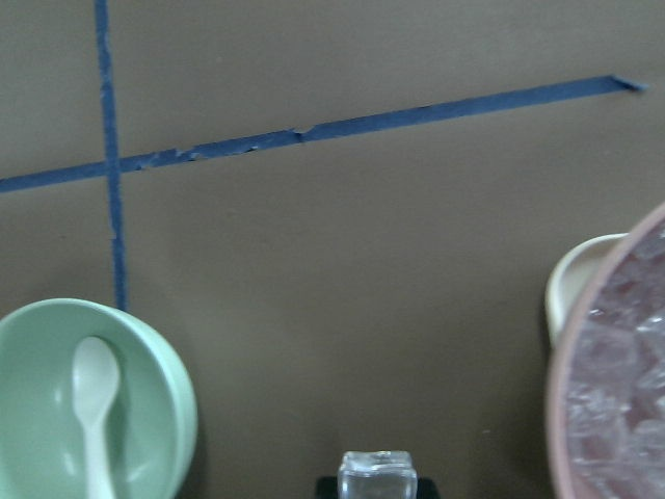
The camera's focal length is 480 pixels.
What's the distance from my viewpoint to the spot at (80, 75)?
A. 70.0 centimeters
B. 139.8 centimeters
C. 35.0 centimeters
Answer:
C
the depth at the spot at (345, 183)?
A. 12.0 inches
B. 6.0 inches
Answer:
A
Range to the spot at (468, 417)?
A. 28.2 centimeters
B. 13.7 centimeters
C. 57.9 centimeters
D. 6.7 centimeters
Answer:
A
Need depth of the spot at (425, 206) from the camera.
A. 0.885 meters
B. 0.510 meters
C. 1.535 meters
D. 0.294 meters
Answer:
D
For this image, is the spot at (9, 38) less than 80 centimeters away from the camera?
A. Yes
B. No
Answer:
A
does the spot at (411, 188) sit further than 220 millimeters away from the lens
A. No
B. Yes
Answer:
B
